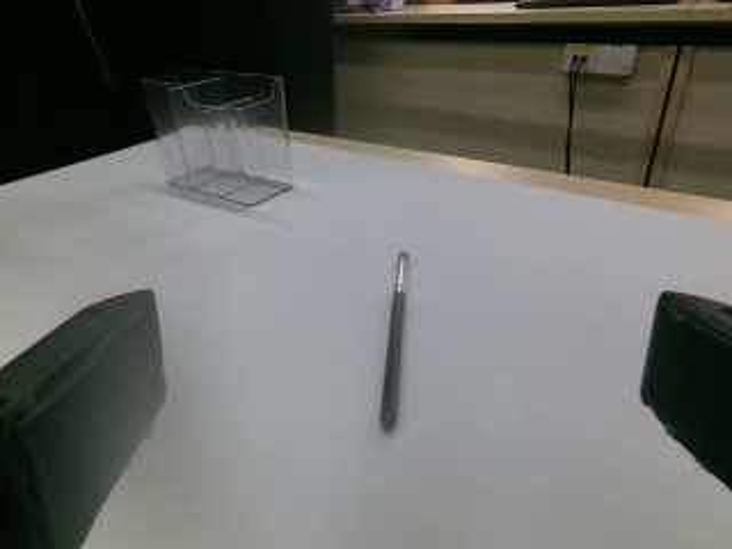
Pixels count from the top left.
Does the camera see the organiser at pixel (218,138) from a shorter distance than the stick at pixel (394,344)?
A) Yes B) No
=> B
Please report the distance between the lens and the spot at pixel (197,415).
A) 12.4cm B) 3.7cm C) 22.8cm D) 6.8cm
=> C
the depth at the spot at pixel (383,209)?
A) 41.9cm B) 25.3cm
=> A
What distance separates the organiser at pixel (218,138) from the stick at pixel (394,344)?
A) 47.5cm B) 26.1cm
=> B
